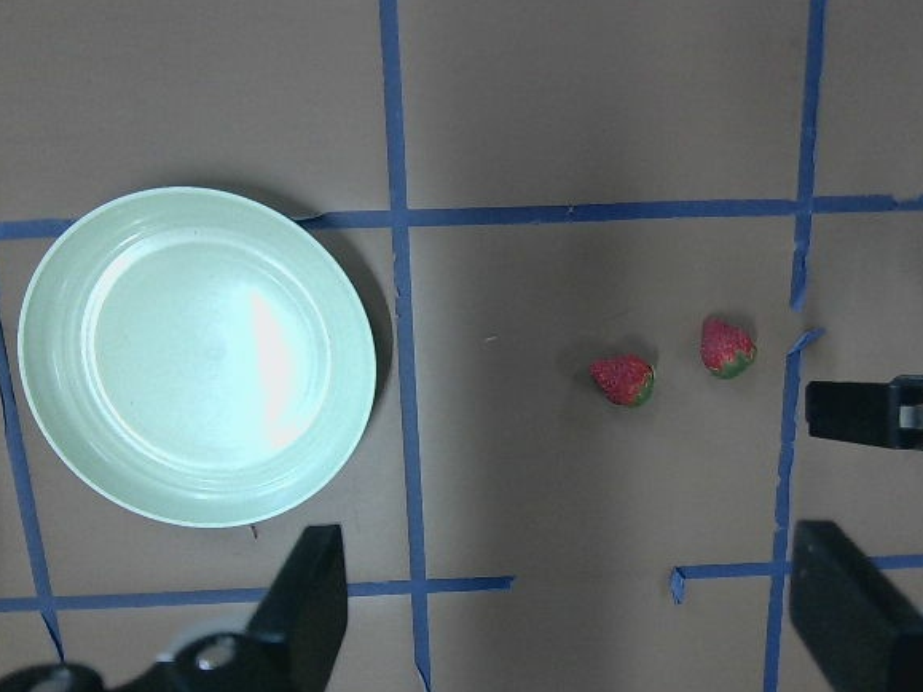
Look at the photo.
How far to the side of the end effector does the strawberry at pixel x=622, y=378 lie? (Unit: centimeters) Round it. Format: JSON Use signs: + is right. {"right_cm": 5}
Forward gap along the gripper's pointing direction between gripper tips and the strawberry at pixel x=622, y=378? (Unit: centimeters) Round it. Format: JSON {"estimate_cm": 27}
